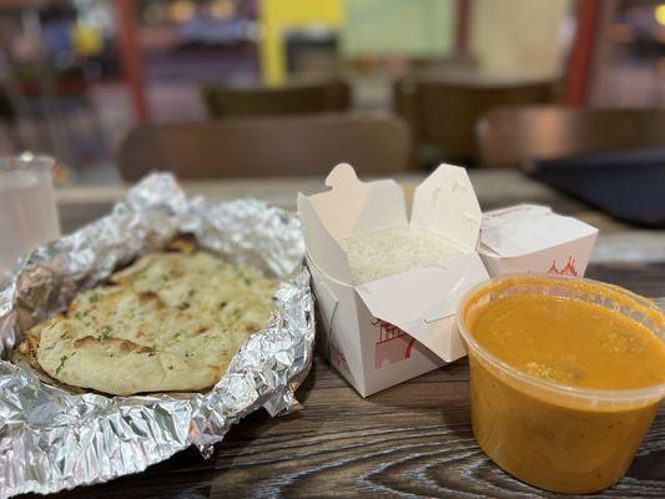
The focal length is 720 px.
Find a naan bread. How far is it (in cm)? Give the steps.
Position in the image: (156, 327)
Edges: (36, 359), (273, 292)
Apparent span = √((273 - 36)² + (359 - 292)²) = 246 px
Physical span ≈ 18.4 cm
Depth = focal length × physical span / apparent span = 720 × 18.4 / 246 = 53.9 cm
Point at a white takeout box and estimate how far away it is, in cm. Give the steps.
Position in the image: (396, 302)
Edges: (381, 389), (398, 185)
Apparent span = √((398 - 381)² + (389 - 185)²) = 205 px
Physical span ≈ 13.8 cm
Depth = focal length × physical span / apparent span = 720 × 13.8 / 205 = 48.5 cm
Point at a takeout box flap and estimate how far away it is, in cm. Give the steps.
Position in the image: (424, 298)
Edges: (374, 316), (488, 276)
Apparent span = √((488 - 374)² + (316 - 276)²) = 121 px
Physical span ≈ 7.8 cm
Depth = focal length × physical span / apparent span = 720 × 7.8 / 121 = 46.4 cm
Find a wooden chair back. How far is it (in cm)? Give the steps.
Position in the image: (267, 146)
Edges: (117, 154), (409, 141)
Apparent span = √((409 - 117)² + (154 - 141)²) = 292 px
Physical span ≈ 40.8 cm
Depth = focal length × physical span / apparent span = 720 × 40.8 / 292 = 100.6 cm
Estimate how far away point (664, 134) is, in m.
1.065
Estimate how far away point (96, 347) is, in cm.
49.5
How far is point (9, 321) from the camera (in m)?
0.527
